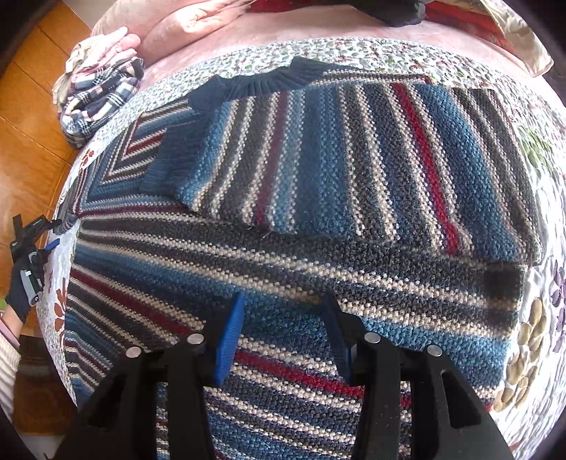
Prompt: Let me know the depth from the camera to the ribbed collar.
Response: The ribbed collar sits about 19.3 cm away.

